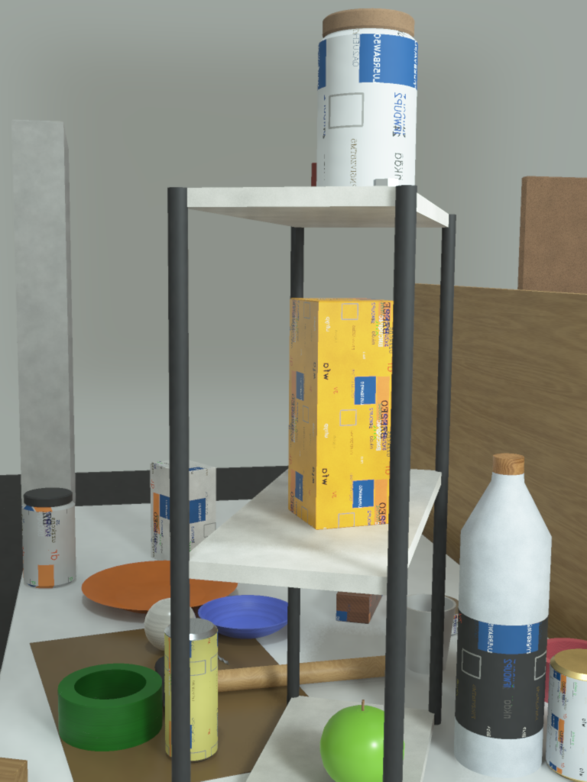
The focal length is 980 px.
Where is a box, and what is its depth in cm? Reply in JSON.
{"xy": [339, 411], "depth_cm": 79.4}
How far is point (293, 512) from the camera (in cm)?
85.2
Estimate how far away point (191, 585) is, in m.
1.513
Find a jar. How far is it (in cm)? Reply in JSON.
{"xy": [49, 538], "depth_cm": 148.9}
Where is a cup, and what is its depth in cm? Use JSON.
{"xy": [422, 631], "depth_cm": 118.8}
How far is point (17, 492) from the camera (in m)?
5.103
